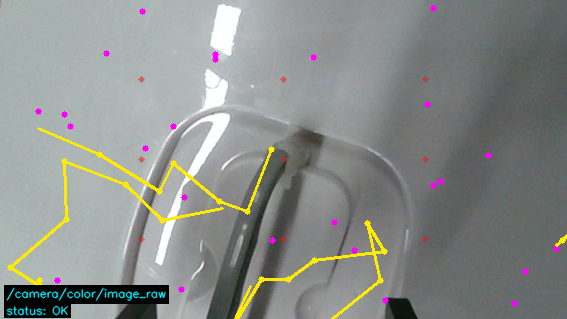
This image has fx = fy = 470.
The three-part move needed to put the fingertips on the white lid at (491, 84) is 9.4 centimeters to the right, 8.2 centimeters up and 4.8 centimeters forward.
